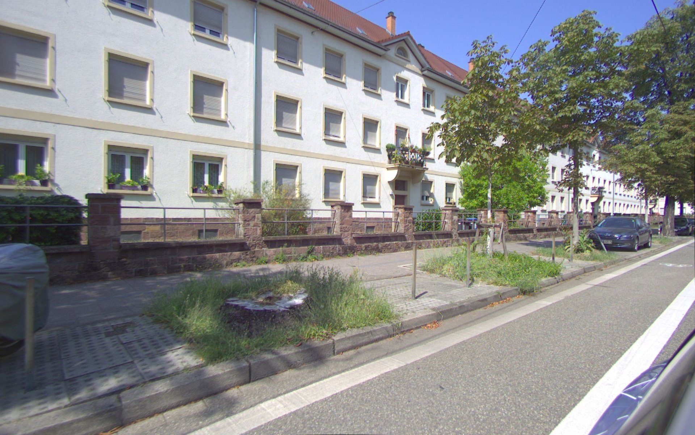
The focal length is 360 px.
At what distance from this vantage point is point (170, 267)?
761 cm

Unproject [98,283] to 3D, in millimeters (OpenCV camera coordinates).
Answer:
(-4274, 1184, 6291)

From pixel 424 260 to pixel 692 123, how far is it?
24769mm

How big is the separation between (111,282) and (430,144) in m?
18.7

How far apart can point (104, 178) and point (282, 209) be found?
258 inches

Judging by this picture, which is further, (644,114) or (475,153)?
(644,114)

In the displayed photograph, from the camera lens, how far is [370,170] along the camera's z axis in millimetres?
19989

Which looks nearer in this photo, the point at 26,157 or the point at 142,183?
the point at 26,157

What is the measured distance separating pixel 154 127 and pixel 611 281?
14.4 metres

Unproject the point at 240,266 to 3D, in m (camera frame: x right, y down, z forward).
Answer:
(-2.34, 1.18, 8.24)

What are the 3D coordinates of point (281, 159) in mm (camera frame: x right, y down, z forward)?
(-2769, -2351, 16272)

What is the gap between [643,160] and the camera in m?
20.3

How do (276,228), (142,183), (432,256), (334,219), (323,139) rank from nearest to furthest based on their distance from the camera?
(432,256)
(276,228)
(334,219)
(142,183)
(323,139)

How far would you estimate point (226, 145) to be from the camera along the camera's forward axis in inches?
576

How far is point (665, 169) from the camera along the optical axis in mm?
21161

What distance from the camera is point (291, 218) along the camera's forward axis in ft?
32.6

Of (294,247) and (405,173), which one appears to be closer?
(294,247)

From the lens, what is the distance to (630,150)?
21.6 m

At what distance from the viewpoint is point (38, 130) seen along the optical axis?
1081cm

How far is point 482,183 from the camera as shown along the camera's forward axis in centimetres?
2403

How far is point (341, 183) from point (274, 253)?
10009 millimetres

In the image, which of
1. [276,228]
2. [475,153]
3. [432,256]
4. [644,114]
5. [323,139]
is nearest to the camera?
[475,153]

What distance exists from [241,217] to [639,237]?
1689cm
